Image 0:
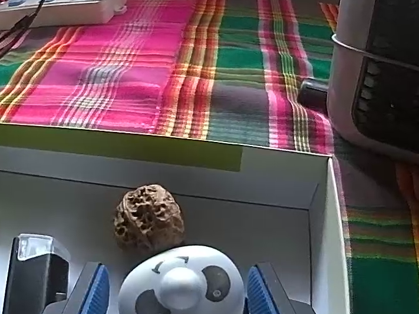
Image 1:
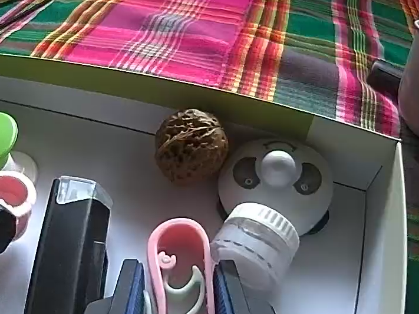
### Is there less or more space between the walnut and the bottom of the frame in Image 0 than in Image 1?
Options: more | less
less

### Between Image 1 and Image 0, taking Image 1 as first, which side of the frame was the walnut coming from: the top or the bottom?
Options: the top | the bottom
the top

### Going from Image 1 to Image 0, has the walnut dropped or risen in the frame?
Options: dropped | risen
dropped

